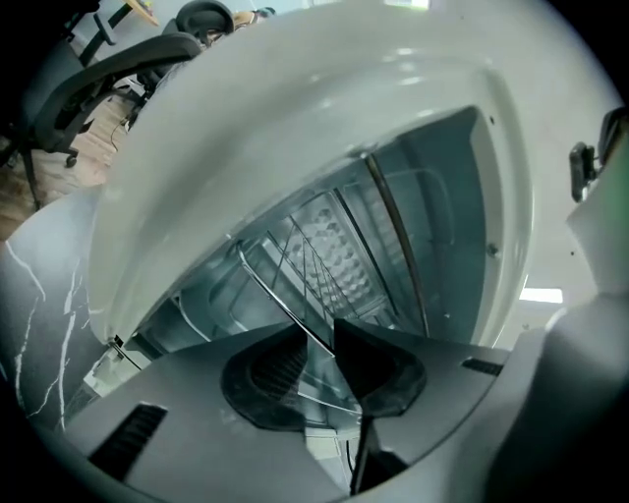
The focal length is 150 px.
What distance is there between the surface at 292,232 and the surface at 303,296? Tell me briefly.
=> approx 13.4 centimeters
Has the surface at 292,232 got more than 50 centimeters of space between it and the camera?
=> No
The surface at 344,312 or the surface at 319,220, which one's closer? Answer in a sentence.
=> Pretty sure it's the surface at 319,220.
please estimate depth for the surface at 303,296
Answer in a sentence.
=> It's about 30.2 centimeters away.
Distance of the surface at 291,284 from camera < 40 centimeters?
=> Yes
